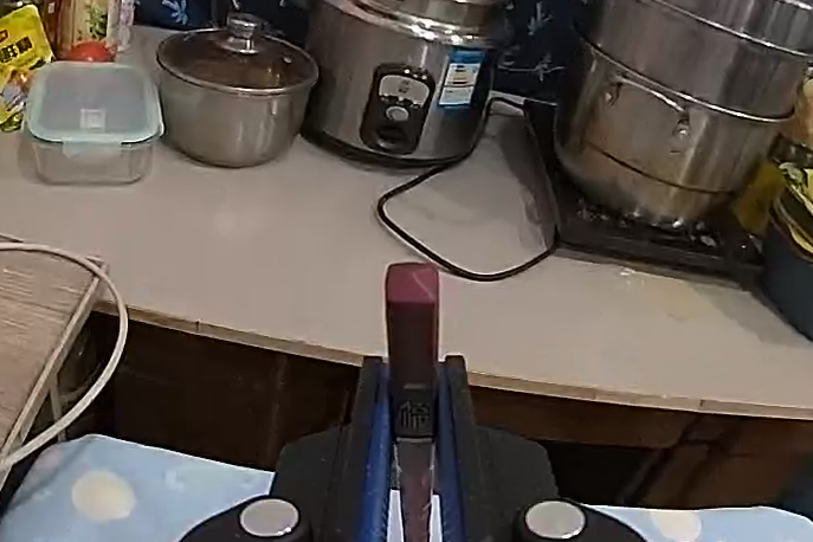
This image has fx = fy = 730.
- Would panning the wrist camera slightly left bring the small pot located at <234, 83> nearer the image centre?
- Yes
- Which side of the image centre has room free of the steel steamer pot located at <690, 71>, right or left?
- Left
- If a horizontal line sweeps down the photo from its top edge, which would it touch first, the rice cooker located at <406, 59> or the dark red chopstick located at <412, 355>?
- The rice cooker
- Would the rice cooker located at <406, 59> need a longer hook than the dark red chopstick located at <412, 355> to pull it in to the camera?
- Yes
